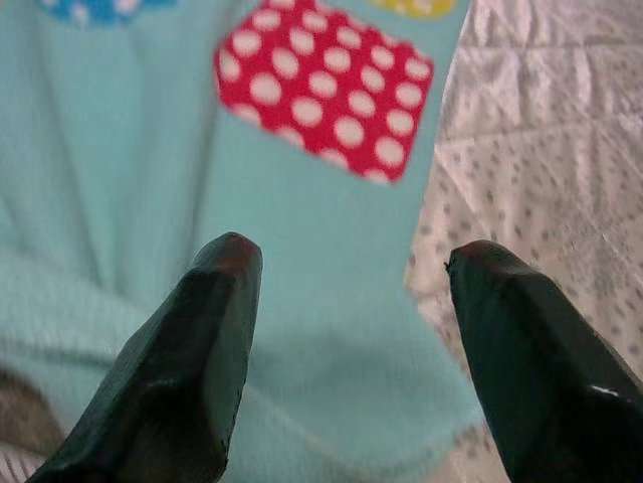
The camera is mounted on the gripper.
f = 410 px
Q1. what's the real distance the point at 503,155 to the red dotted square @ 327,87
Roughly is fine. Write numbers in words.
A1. Fifteen centimetres

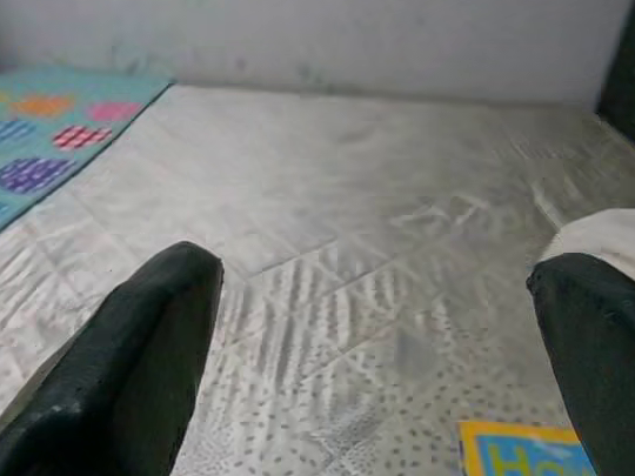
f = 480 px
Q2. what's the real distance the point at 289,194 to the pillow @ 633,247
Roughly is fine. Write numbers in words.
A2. Fifty-seven centimetres

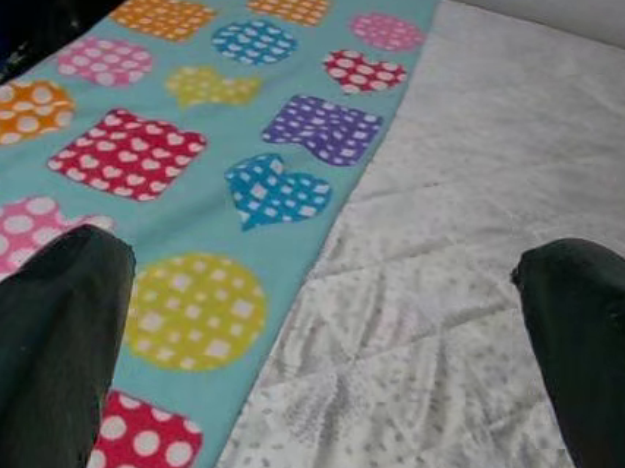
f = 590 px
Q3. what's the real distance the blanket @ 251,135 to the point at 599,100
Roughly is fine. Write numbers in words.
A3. Sixty-two centimetres

